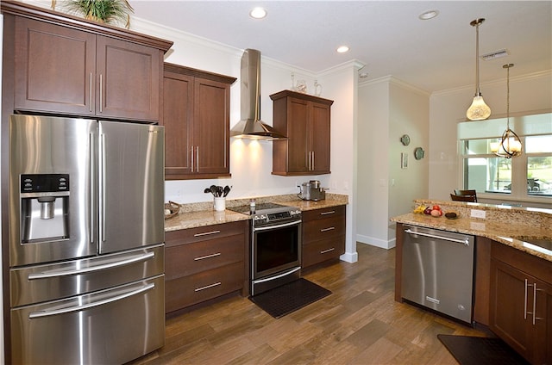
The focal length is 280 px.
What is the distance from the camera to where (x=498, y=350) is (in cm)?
221

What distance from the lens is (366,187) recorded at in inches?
205

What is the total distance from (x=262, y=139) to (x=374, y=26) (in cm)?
186

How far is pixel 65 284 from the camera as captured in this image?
5.86ft

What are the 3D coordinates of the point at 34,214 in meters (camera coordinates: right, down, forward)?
(-1.52, 0.20, 1.76)

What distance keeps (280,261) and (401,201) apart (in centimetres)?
301

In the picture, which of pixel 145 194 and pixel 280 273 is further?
pixel 280 273

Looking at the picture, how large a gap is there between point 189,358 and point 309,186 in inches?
108

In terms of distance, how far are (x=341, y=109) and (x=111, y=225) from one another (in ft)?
11.4

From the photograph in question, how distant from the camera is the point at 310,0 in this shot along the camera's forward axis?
2.56 m

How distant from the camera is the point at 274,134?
348cm

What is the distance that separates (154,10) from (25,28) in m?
1.26

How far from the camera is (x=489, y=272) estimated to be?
2.36m

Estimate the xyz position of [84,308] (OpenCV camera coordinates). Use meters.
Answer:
(-1.25, 0.83, 1.84)

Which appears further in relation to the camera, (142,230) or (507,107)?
(507,107)

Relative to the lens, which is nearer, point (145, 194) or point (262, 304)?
point (145, 194)

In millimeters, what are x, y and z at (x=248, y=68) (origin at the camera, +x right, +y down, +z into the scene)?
(-345, -1449, 3551)

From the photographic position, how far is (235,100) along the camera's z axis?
145 inches

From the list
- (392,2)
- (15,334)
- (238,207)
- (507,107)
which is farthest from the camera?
(507,107)

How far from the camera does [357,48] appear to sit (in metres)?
3.62

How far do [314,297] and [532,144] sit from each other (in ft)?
15.5

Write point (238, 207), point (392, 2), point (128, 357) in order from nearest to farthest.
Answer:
point (128, 357) → point (392, 2) → point (238, 207)

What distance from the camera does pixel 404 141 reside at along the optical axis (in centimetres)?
520
